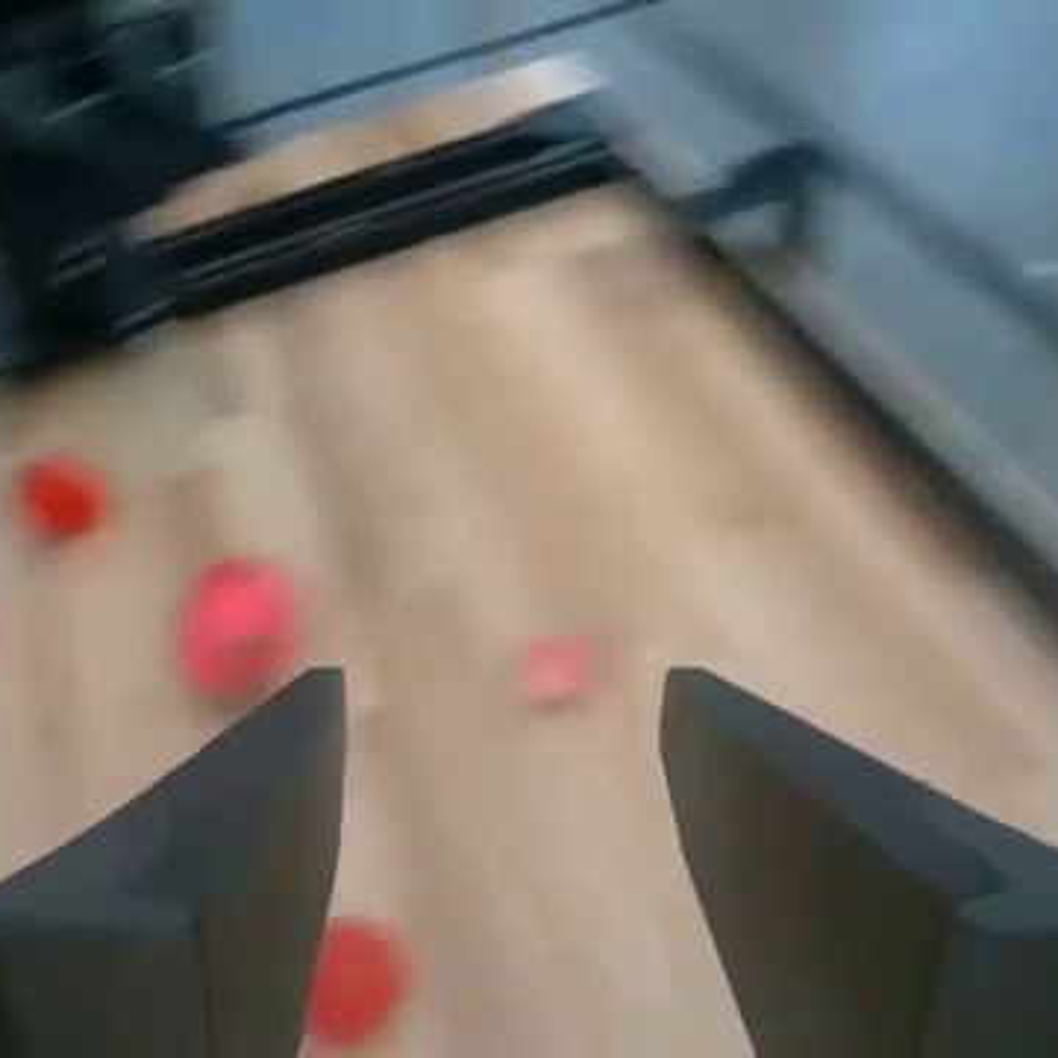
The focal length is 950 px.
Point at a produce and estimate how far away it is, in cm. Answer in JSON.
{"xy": [239, 624], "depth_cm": 38.3}
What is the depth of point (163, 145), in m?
0.38
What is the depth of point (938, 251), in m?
1.86
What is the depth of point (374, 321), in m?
0.57
